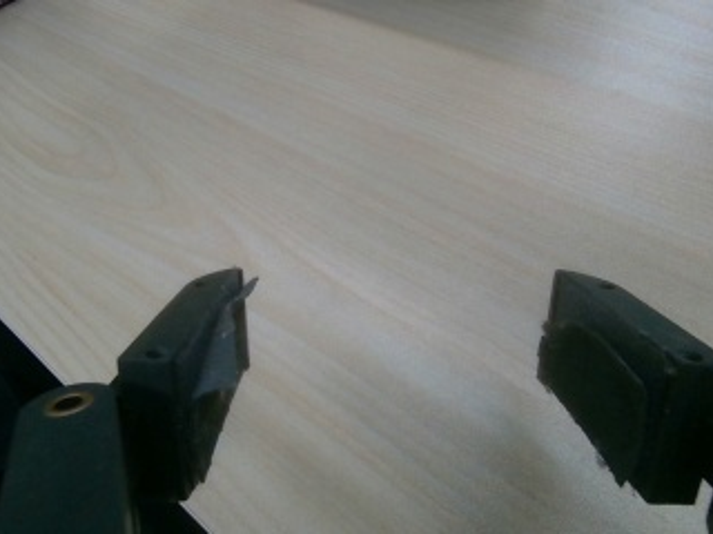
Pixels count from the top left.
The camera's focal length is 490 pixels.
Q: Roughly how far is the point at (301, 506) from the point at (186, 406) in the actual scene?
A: 6.8 cm
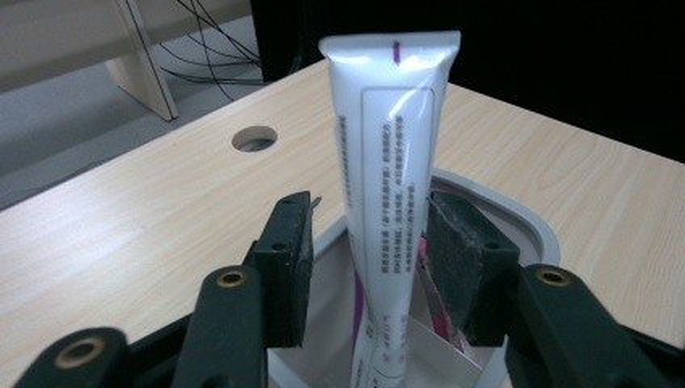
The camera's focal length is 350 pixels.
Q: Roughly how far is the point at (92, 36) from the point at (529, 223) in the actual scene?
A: 156.1 cm
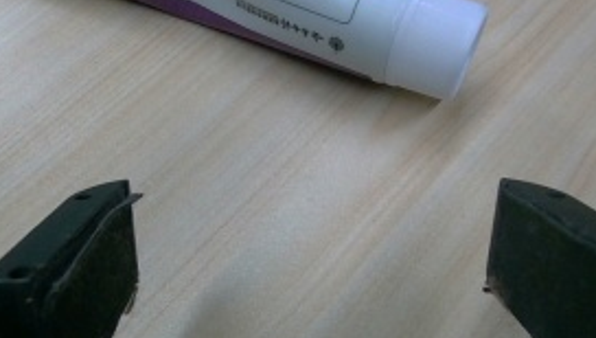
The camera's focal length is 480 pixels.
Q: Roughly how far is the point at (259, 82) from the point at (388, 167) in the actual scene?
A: 5.0 cm
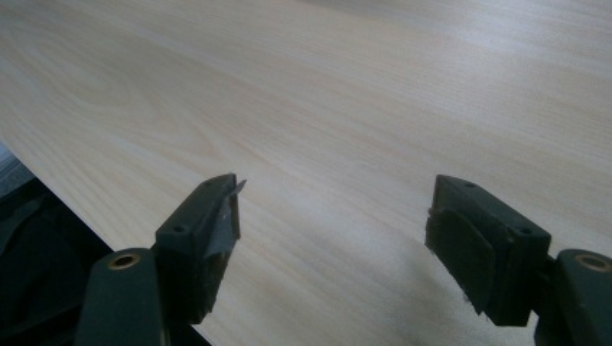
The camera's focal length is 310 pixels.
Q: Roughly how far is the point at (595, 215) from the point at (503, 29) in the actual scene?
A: 11.2 cm
